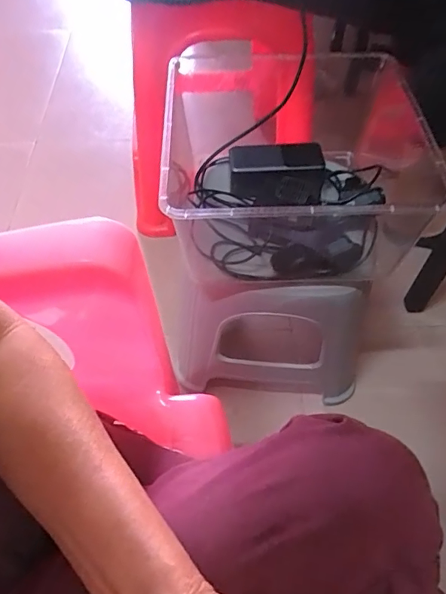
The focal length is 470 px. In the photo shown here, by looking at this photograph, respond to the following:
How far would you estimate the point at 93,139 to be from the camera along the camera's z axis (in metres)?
1.346

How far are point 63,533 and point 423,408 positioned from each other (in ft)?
2.519

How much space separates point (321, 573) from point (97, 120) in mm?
1355

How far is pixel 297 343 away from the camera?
95.7 cm

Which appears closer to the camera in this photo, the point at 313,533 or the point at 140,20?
the point at 313,533

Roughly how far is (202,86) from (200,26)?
0.498 metres

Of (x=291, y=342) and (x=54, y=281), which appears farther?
(x=291, y=342)

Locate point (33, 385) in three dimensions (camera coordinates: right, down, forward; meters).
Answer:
(-0.109, 0.051, 0.267)

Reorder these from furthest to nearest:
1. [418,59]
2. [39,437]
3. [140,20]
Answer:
[418,59]
[140,20]
[39,437]

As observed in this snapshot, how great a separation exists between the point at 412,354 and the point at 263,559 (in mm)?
727

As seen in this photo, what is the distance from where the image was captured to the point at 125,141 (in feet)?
4.113

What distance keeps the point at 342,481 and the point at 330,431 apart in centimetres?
3.5

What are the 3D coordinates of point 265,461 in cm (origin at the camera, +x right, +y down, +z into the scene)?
(2.4, 9.5, 27.0)

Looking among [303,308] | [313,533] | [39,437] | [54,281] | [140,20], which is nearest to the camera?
[313,533]

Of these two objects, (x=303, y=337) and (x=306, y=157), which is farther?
(x=303, y=337)

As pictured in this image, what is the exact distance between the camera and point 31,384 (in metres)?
0.267

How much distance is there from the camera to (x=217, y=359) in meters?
0.732

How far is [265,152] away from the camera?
0.650m

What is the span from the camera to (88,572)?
23.2 cm

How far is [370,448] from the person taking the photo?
26.2cm

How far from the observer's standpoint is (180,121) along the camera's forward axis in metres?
0.667

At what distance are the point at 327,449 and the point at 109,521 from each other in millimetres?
123

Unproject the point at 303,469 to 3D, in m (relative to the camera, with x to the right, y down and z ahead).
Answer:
(0.044, 0.094, 0.257)
